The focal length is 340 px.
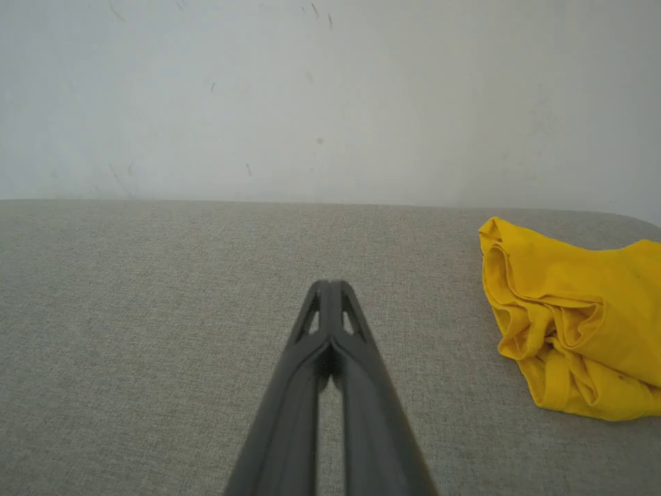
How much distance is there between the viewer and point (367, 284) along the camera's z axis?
0.283 m

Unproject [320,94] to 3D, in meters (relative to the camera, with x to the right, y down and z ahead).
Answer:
(-0.014, -0.214, 0.472)

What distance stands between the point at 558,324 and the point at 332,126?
391 millimetres

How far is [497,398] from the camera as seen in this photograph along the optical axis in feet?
0.652

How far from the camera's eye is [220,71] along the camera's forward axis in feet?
1.561

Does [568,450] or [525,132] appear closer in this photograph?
[568,450]

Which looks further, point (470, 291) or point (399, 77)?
point (399, 77)

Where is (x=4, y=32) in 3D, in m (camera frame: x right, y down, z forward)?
(-0.501, -0.331, 0.491)

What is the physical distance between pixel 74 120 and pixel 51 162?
123 mm

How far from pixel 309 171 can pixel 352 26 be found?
8.18 inches

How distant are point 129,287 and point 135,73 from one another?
37.7 centimetres

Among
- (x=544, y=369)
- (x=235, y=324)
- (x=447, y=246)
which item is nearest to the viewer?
(x=544, y=369)

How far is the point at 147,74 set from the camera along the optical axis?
1.625ft

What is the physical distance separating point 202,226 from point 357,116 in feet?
0.864

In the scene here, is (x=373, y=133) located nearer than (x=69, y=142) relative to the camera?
Yes

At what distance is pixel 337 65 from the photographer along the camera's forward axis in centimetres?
44.7

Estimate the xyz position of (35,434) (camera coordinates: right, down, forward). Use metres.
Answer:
(-0.175, 0.110, 0.194)

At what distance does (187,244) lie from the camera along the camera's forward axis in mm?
349

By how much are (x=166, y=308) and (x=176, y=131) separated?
14.94 inches

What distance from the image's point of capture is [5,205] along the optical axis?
51.5cm

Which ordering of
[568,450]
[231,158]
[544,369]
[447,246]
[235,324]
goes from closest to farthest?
[568,450] → [544,369] → [235,324] → [447,246] → [231,158]

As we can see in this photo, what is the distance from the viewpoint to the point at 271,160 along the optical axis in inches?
21.44

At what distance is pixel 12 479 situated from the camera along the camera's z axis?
0.176 meters
